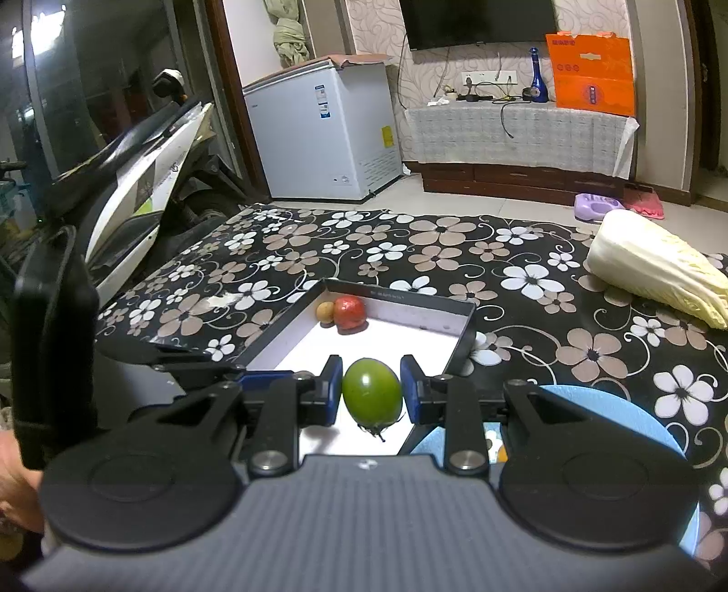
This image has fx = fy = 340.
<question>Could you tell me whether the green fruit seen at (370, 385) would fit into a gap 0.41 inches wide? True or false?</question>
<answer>false</answer>
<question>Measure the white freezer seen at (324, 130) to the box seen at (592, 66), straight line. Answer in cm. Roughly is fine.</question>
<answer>approx. 145 centimetres</answer>
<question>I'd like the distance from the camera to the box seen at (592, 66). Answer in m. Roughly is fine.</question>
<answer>approx. 1.02 metres</answer>
